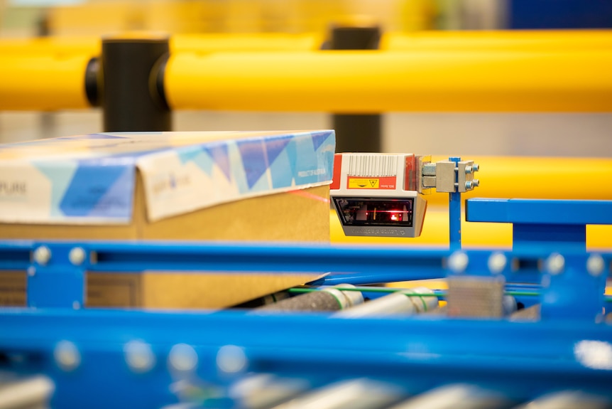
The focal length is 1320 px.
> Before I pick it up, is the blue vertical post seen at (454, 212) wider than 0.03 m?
No
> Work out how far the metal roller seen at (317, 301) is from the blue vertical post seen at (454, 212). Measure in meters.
0.34
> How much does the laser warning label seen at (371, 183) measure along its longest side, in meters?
0.06
